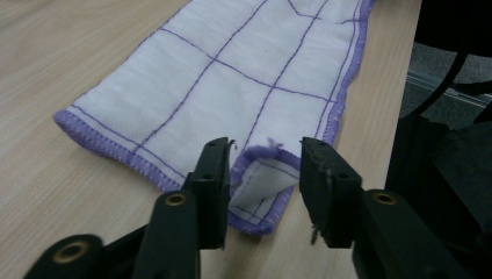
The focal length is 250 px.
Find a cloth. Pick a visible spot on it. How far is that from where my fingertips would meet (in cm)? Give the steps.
Where the fingertips would meet: at (267, 156), depth ≈ 11.4 cm
Cloth: at (232, 87), depth ≈ 17.0 cm
Ahead = object depth − fingertip depth = 17.0 − 11.4 = 5.6 cm
Right of the fingertips ≈ -1.9 cm
Down from the fingertips ≈ -4.2 cm
Straight-line distance = √(ahead² + right² + down²) = √(5.6² + (-1.9)² + (-4.2)²) = 7.3 cm
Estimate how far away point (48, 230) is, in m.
0.112
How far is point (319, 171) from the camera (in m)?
0.078
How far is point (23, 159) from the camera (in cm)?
13.1
